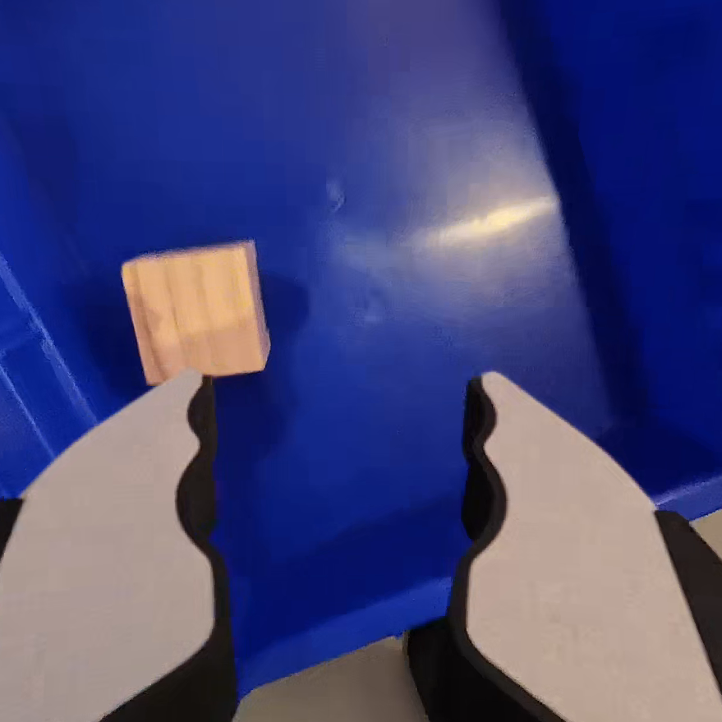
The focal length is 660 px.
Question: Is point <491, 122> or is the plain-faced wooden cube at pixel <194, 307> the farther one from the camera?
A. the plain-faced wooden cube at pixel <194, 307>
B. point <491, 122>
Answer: B

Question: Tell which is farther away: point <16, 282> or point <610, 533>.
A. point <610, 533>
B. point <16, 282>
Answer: B

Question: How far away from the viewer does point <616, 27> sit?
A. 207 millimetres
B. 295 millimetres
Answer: A

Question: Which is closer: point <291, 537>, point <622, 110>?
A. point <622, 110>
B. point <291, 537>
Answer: A

